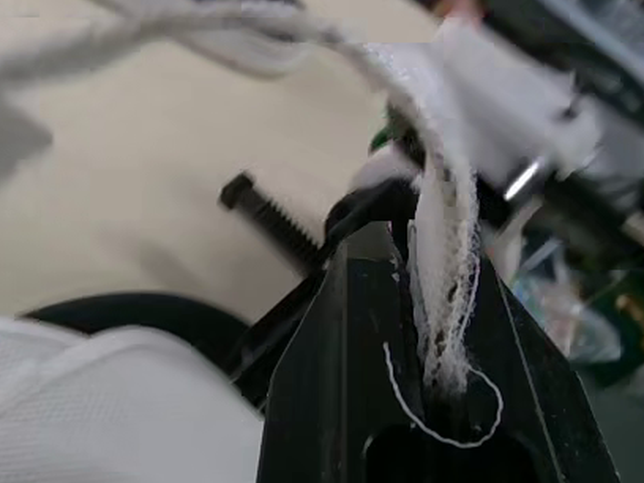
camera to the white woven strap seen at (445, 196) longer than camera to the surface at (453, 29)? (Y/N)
N
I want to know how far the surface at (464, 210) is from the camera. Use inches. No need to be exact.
~3 inches
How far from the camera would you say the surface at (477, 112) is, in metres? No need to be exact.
~0.15 metres
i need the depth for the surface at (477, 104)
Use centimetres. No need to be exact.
~15 centimetres
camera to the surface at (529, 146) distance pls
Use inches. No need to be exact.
~6 inches
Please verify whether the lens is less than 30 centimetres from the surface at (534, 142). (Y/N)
Y
